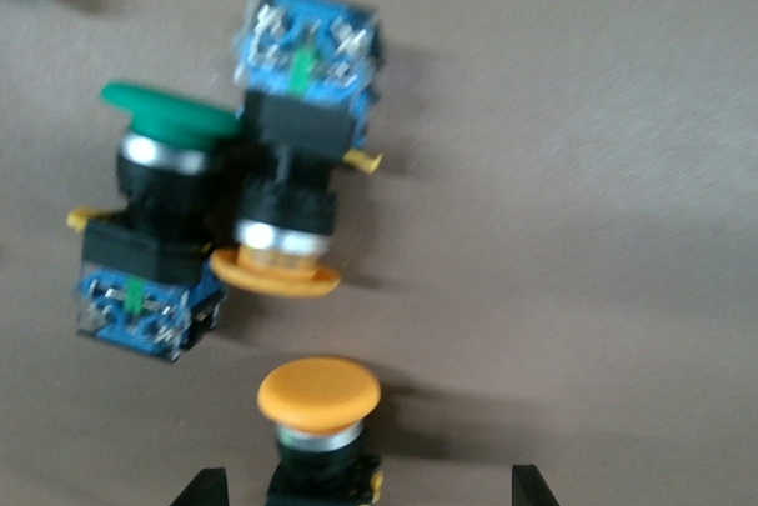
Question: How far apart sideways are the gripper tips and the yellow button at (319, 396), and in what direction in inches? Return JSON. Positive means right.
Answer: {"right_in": -0.6}

